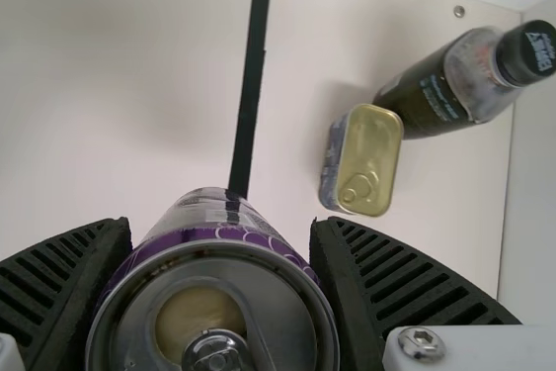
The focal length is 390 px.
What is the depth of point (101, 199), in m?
0.344
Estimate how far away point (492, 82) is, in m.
0.275
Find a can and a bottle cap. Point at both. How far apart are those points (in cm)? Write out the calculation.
Can: pixel (212, 344), depth ≈ 7.9 cm
Bottle cap: pixel (528, 49), depth ≈ 25.1 cm
Difference across the image ≈ 22.9 cm
Depth difference = 25.1 − 7.9 = 17.2 cm
Distance = √(difference across the image² + depth difference²) = √(22.9² + 17.2²) = 28.6 cm
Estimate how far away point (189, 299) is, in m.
0.084
